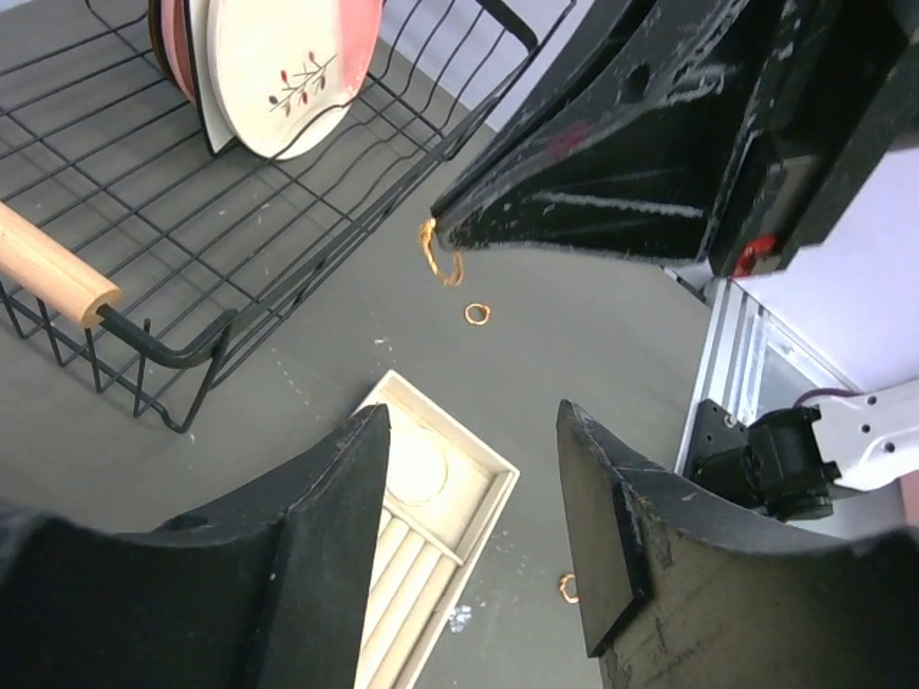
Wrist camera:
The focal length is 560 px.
Query: Give the horizontal offset in the image from the fingertips to the pale slotted tray seen at (x=432, y=541). (in millimeters)
Result: left: 26 mm
Query: Range to the pale slotted tray seen at (x=432, y=541) (millimeters)?
Result: ~397 mm
